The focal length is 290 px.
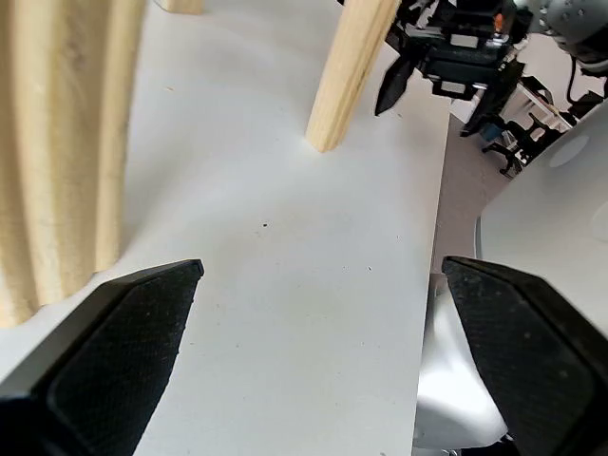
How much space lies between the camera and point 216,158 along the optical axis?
18.0 centimetres

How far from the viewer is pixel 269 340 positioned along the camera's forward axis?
0.421ft

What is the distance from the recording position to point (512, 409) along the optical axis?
0.066 m

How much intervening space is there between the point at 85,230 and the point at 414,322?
0.173 meters

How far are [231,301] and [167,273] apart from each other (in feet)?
0.178

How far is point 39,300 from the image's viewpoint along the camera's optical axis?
0.103 m

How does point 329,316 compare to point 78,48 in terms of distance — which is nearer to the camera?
point 78,48

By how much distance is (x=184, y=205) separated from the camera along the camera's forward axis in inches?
5.87

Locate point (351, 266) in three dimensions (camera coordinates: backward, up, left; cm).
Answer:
(-18.0, -1.3, -2.4)

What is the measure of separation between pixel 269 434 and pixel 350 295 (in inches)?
3.17

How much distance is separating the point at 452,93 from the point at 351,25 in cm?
11.8

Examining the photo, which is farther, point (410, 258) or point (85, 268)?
point (410, 258)

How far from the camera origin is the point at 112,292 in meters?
0.066

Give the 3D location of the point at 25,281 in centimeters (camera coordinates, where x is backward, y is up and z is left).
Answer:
(-9.7, -1.2, 9.7)

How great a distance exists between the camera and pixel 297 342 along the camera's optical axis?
0.135 m

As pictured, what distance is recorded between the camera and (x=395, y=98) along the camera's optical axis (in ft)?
0.884

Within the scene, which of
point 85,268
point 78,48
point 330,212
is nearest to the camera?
point 78,48

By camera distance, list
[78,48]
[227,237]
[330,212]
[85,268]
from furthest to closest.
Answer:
[330,212] > [227,237] > [85,268] > [78,48]

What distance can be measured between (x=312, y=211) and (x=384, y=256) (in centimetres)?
6.0

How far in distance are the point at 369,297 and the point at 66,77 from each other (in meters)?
0.158

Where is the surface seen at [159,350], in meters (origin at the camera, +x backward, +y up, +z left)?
(-0.075, -0.027, 0.040)

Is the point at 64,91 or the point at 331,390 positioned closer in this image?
the point at 64,91

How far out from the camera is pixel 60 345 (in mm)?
53
